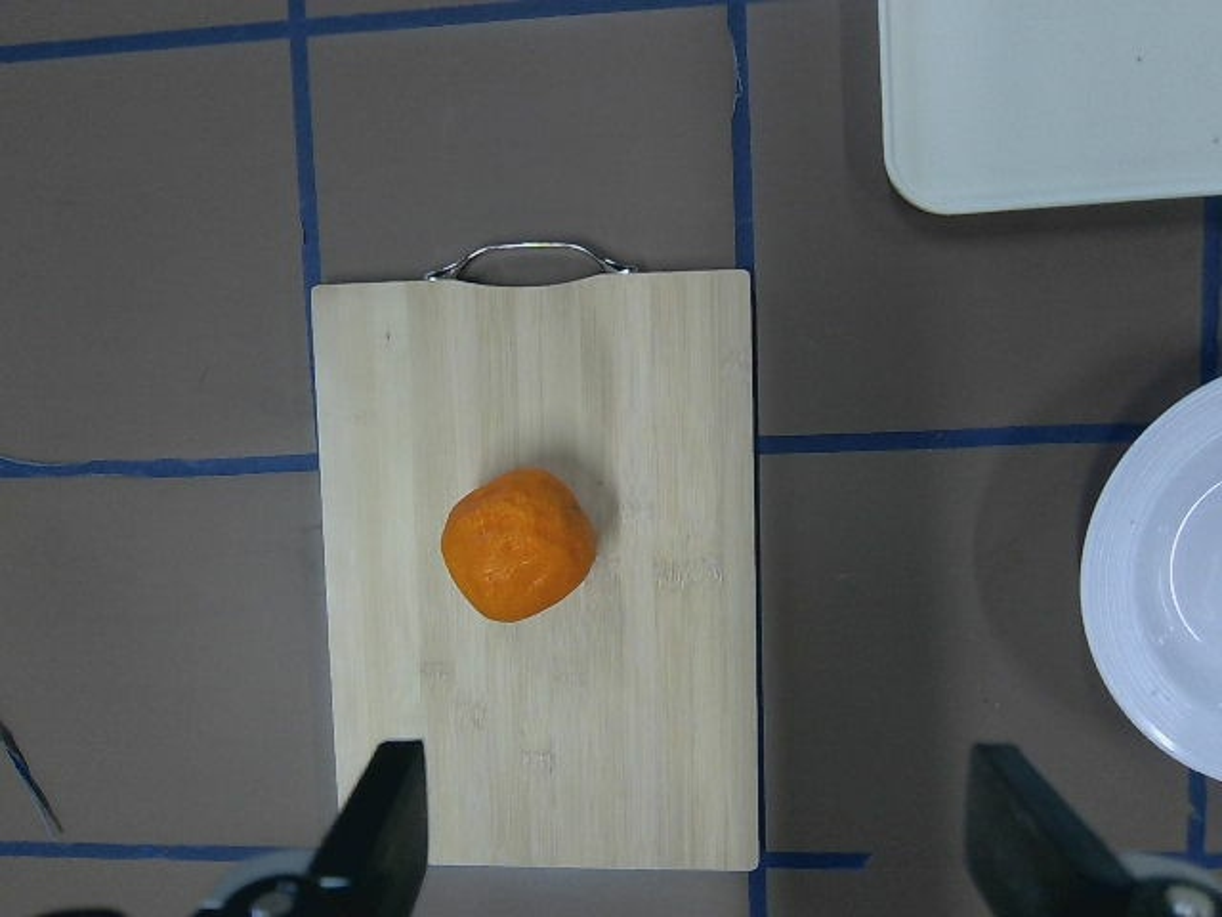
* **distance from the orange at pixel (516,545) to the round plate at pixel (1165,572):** 0.337 m
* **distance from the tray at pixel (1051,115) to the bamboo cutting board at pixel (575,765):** 0.432 m
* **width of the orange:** 0.073 m
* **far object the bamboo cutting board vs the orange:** the bamboo cutting board
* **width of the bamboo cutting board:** 0.242 m
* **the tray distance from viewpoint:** 0.457 m
